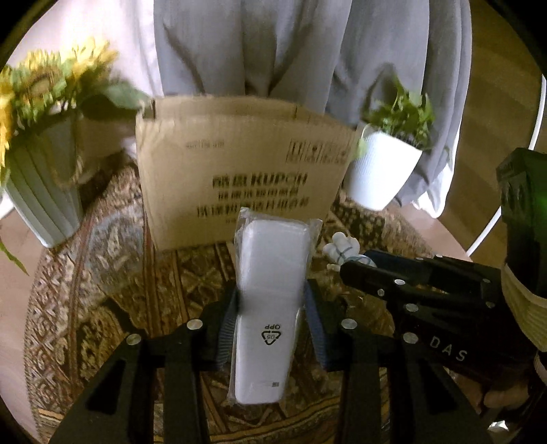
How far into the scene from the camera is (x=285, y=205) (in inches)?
9.51

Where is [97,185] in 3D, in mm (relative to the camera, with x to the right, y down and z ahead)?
(-304, -82, 265)

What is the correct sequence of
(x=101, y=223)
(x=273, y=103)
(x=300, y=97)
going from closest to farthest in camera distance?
(x=101, y=223) < (x=273, y=103) < (x=300, y=97)

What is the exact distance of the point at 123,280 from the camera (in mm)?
180

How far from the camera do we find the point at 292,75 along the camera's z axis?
0.28 meters

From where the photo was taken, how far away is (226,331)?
0.08 m

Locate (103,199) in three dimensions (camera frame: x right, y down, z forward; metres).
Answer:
(-0.273, -0.054, 0.258)

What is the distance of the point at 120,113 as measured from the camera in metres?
0.23

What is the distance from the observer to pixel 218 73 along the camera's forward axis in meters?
0.25

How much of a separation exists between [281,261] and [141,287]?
165 mm

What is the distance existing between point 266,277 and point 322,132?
155mm

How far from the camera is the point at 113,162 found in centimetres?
29.1

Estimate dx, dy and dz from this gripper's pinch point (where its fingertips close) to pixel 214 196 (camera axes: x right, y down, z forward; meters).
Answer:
(-0.054, -0.069, 0.064)

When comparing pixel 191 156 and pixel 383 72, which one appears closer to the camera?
pixel 191 156

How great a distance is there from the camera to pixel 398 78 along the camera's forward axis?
10.75 inches

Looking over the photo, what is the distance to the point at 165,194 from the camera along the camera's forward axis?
0.557ft

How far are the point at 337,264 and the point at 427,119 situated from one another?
0.31 meters

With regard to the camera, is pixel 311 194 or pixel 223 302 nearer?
pixel 223 302

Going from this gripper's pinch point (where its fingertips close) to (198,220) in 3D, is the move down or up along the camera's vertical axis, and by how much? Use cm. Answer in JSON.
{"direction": "up", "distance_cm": 4.7}

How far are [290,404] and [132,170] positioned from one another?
419mm

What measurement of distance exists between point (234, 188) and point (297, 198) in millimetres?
79

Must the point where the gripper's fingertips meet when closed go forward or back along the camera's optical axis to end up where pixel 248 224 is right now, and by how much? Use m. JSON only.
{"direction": "back", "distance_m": 0.027}

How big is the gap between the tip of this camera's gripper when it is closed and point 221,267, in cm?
10.8

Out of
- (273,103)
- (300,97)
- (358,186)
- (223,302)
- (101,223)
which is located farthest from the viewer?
(358,186)

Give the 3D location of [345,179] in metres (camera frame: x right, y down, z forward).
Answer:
(0.153, -0.109, 0.407)

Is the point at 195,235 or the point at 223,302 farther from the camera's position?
the point at 195,235

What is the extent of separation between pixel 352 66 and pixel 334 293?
0.43 meters
